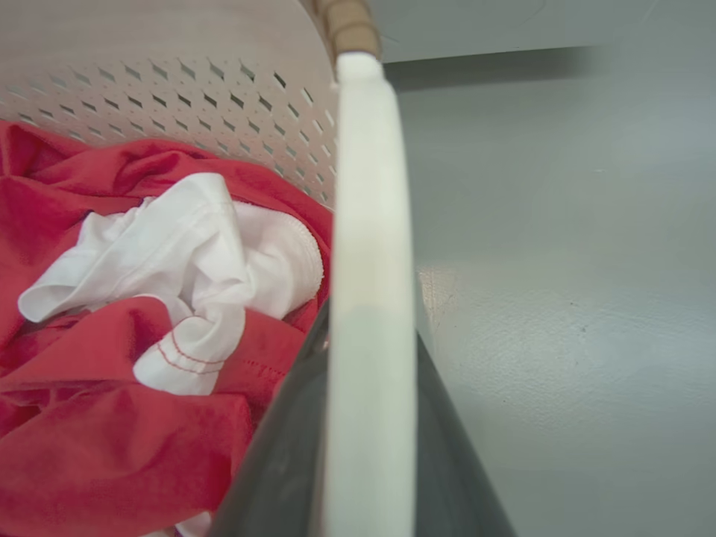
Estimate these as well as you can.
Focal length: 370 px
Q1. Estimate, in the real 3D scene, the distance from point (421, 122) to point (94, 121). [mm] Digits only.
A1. 174

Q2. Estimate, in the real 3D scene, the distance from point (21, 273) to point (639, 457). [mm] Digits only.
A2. 286

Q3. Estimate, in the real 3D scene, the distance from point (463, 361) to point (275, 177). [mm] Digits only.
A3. 135

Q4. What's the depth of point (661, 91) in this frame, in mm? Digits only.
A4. 201

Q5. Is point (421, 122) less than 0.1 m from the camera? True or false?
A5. False.

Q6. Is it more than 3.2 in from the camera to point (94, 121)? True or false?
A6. True.

